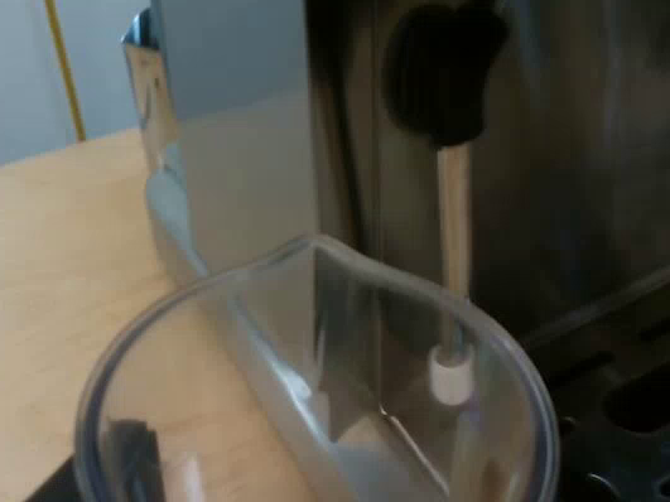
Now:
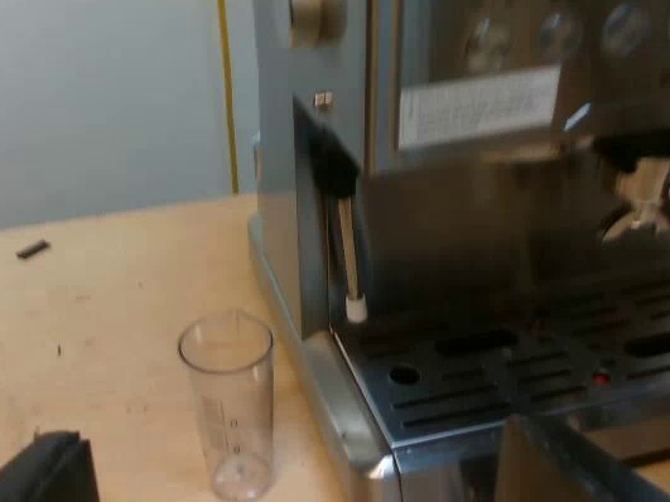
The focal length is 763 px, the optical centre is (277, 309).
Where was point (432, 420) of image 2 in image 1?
out of view
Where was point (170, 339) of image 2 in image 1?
[45, 441]
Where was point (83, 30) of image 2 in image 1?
out of view
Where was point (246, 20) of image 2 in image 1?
out of view
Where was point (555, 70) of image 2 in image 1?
out of view
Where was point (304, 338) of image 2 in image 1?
[337, 435]
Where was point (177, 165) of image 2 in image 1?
out of view
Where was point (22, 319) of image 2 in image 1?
out of view
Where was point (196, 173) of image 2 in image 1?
[26, 108]
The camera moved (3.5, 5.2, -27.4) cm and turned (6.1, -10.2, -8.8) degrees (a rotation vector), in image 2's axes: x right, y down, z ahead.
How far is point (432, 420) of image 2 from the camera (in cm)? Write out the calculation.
Same point in image 1: out of view, so can't triangulate
Depth ≈ 43.8 cm
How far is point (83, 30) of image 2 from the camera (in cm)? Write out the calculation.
Same point in image 1: out of view, so can't triangulate
Depth ≈ 108.2 cm
